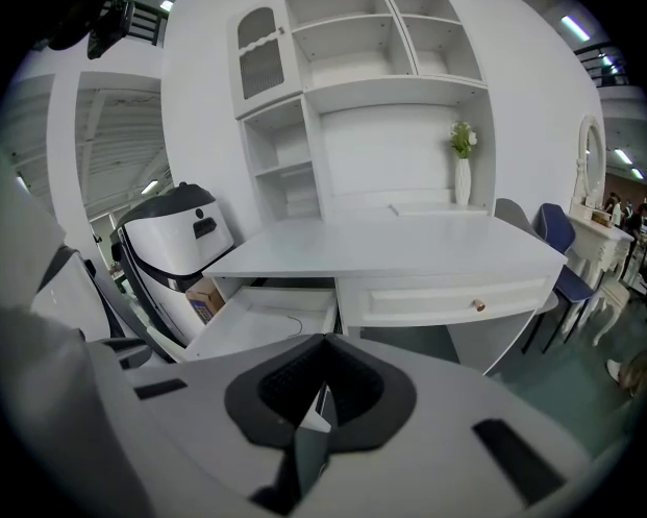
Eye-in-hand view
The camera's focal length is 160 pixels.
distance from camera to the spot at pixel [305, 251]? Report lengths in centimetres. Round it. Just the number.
38
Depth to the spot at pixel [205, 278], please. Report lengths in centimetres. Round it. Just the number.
52
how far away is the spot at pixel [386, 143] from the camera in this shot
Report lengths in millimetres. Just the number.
607
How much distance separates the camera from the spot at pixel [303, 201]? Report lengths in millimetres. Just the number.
835
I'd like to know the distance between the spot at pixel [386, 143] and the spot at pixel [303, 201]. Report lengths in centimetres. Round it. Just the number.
51
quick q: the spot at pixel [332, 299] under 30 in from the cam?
Yep.
